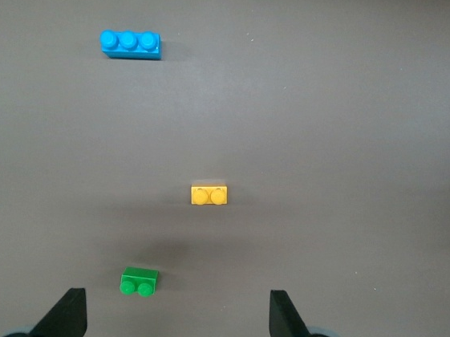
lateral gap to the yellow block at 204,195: right: 2.0 cm
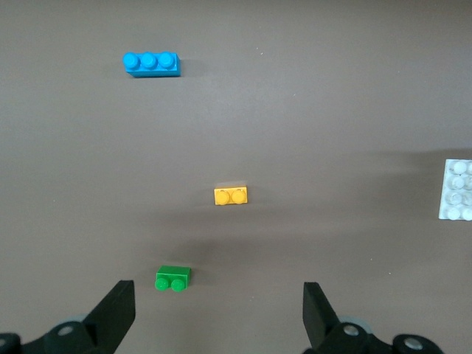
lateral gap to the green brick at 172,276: left: 12.0 cm
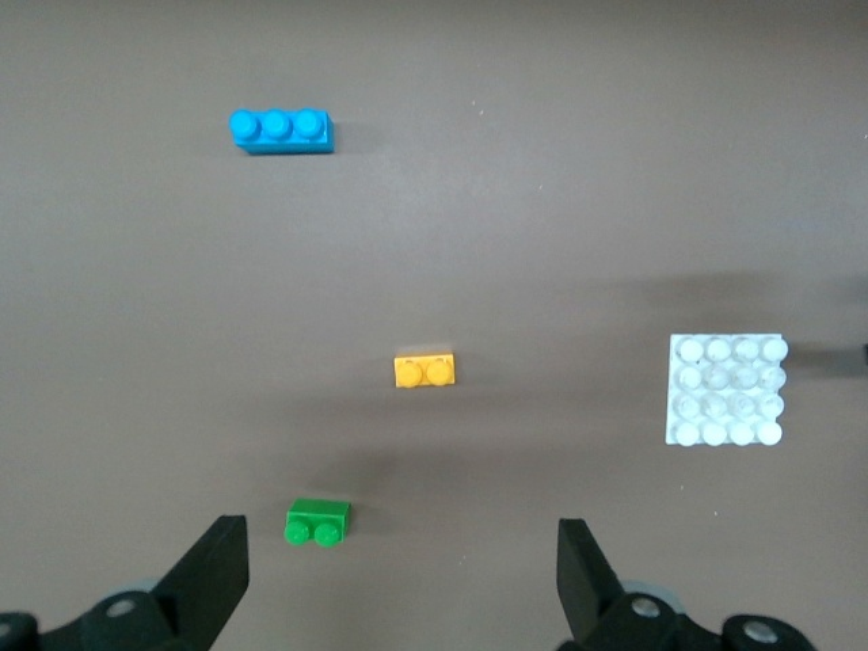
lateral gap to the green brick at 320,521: left: 11.6 cm
